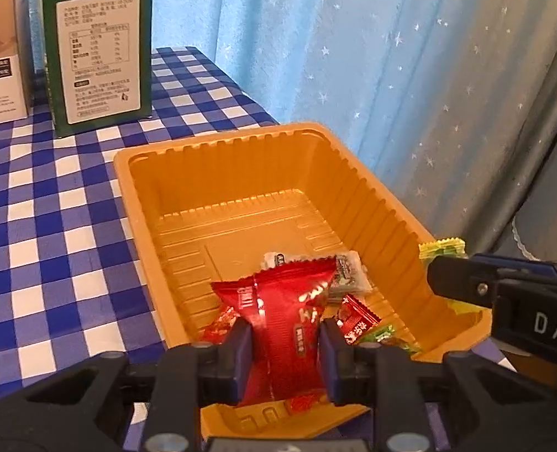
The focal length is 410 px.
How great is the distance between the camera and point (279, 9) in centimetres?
73.9

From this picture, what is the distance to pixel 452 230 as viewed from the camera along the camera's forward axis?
125.3 cm

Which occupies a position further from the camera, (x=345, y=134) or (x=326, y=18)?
(x=345, y=134)

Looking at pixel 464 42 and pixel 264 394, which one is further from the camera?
pixel 464 42

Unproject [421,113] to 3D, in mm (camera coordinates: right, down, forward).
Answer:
(393, -311, 1056)

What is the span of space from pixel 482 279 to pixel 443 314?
0.16 meters

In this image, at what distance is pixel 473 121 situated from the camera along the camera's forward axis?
1.04m

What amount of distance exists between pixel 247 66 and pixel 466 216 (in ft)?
2.68

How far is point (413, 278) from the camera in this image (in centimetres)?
32.0

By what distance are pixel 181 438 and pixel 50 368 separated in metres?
0.25

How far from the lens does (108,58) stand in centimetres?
41.5

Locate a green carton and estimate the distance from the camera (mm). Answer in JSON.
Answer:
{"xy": [101, 49], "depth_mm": 402}

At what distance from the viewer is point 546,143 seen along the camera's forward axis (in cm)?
99.0

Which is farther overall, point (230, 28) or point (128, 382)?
point (230, 28)

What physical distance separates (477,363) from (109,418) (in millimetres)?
84

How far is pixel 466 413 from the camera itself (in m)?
0.07

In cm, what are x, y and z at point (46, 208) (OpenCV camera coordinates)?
(-22.8, -1.7, 35.8)

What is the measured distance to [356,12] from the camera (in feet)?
2.47

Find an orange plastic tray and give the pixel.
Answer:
[145,209]
